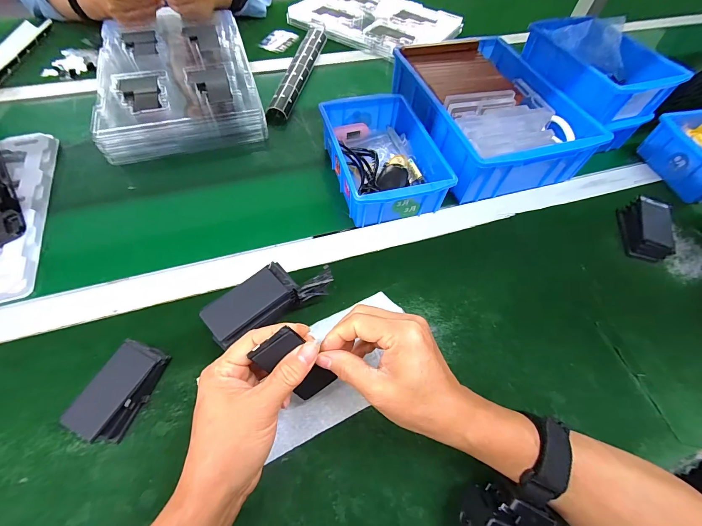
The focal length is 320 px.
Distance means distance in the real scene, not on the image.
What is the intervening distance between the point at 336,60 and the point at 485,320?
60.4cm

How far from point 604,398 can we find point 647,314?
12.2 cm

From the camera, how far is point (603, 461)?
234 millimetres

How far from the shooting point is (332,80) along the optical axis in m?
0.620

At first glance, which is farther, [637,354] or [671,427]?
[637,354]

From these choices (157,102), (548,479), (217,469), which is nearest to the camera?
(217,469)

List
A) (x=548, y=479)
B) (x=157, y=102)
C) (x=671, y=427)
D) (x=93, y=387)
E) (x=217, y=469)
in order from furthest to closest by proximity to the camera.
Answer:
1. (x=157, y=102)
2. (x=671, y=427)
3. (x=93, y=387)
4. (x=548, y=479)
5. (x=217, y=469)

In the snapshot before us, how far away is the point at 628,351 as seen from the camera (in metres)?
0.345

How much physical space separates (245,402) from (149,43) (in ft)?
2.182

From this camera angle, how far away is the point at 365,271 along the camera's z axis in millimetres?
383

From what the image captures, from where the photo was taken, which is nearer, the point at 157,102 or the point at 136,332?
the point at 136,332

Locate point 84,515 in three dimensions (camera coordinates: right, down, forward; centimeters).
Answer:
(-21.1, 20.0, 25.0)

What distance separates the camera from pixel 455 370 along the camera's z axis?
32.5cm

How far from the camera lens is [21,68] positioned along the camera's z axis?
1.878 feet

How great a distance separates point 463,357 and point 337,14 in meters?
0.781

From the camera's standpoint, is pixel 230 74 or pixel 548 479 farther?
pixel 230 74

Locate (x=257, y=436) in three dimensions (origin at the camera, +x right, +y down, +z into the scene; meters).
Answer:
(-0.061, 0.113, 0.206)

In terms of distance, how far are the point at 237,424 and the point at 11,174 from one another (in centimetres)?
49.2

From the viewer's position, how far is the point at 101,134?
43.9 cm

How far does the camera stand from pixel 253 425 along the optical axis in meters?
0.207

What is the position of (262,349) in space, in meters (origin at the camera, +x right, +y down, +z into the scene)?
(-0.065, 0.063, 0.231)

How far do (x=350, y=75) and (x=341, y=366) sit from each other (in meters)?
0.599

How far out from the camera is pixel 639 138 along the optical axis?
51.5 centimetres
